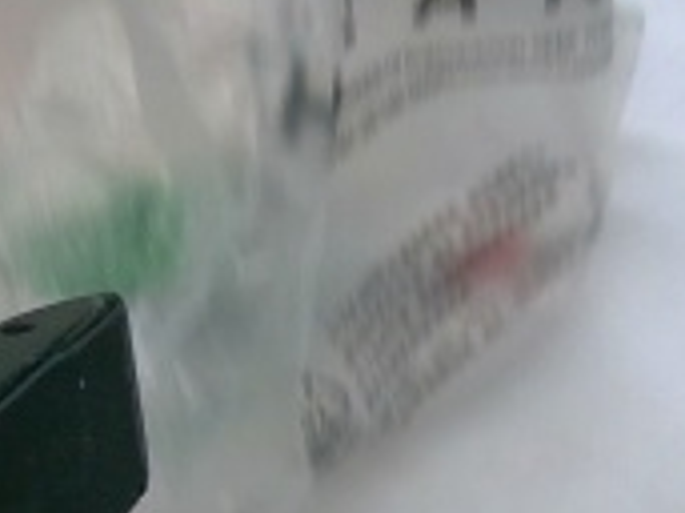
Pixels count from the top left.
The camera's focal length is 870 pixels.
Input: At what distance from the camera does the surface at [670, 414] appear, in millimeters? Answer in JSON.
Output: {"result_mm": 181}
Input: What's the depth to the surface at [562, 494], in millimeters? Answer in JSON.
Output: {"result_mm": 171}
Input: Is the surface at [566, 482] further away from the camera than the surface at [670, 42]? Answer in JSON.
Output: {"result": false}
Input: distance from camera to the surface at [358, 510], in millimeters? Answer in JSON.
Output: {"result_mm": 178}
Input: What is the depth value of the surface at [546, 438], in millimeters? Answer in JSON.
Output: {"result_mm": 183}
